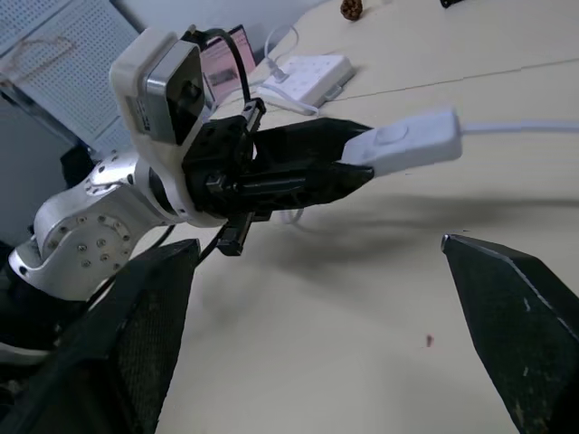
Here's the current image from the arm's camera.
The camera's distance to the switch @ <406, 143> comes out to 16.4 centimetres.
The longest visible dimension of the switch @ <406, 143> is 5.6 centimetres.
